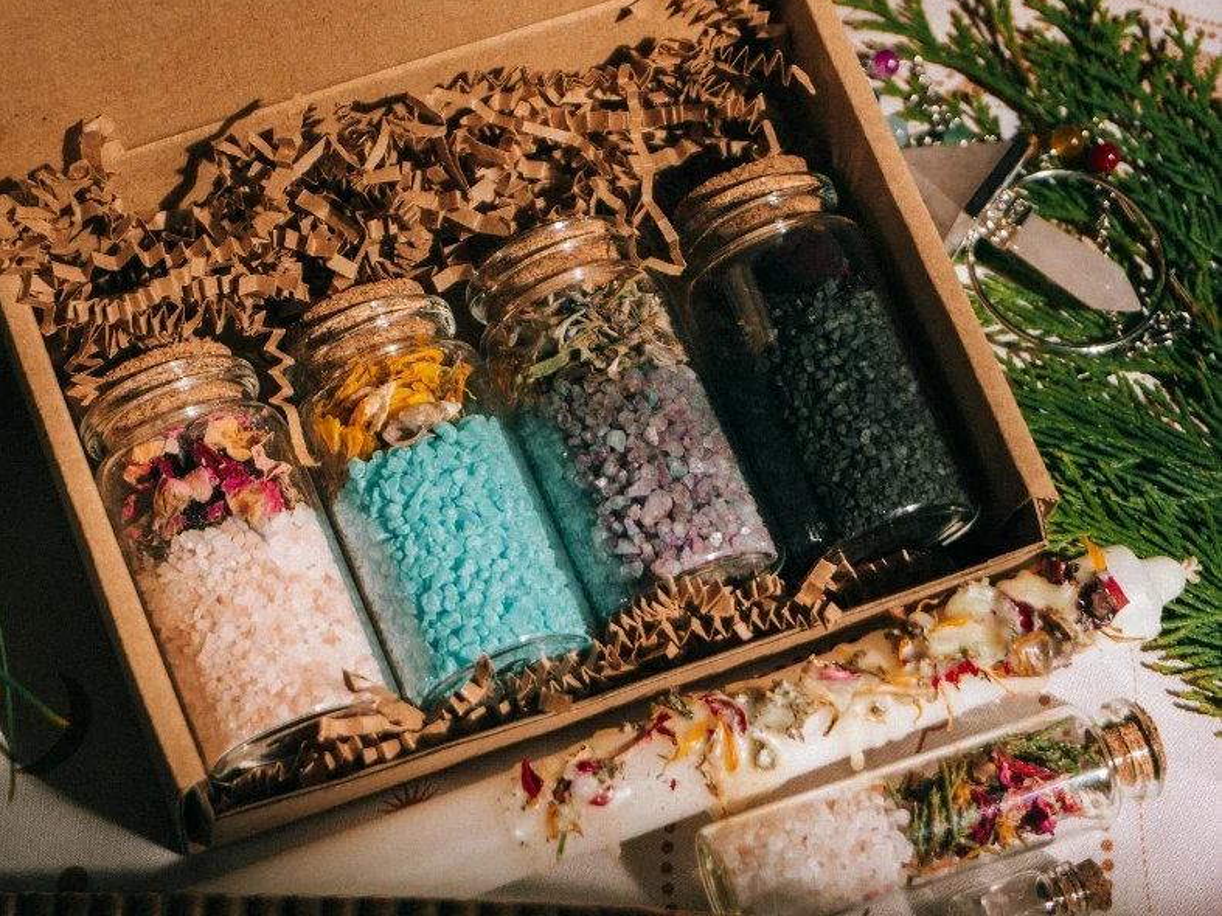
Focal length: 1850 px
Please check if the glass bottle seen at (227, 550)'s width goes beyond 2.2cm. yes
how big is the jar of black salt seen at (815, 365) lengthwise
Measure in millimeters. 98mm
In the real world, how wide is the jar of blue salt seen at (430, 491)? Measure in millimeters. 45mm
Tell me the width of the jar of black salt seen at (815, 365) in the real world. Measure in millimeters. 46mm
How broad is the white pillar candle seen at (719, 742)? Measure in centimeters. 2.7cm
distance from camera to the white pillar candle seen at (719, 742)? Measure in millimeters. 430mm
